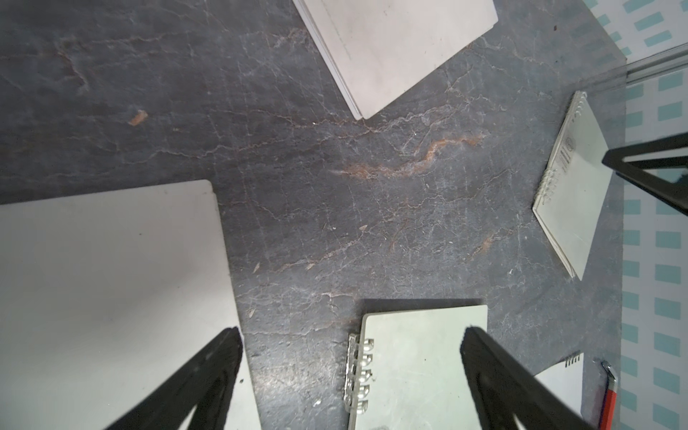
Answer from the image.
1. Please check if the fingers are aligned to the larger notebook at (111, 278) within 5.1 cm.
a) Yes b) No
b
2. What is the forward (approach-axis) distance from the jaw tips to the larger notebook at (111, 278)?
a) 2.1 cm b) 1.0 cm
a
